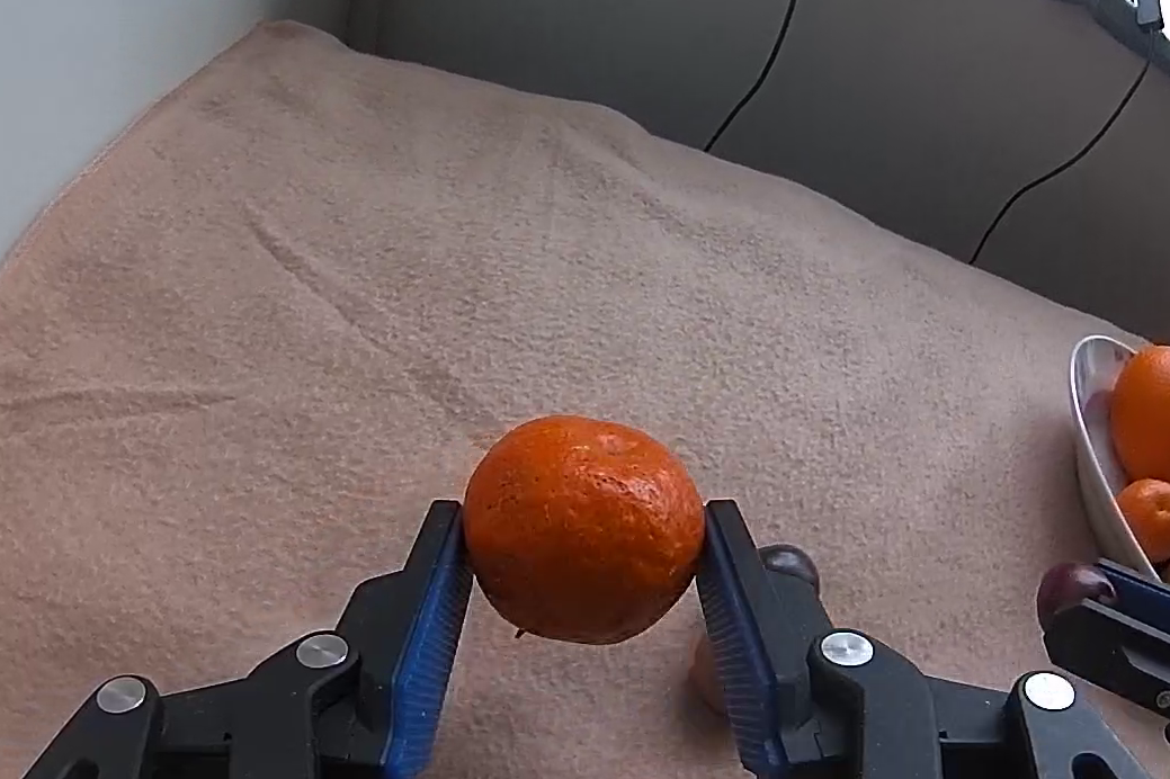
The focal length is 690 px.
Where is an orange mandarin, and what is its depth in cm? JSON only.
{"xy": [585, 545], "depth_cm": 9.8}
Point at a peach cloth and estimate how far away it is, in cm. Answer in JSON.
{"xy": [329, 314], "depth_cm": 19.2}
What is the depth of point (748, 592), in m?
0.091
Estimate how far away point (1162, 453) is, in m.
0.230
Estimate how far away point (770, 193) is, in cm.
31.1
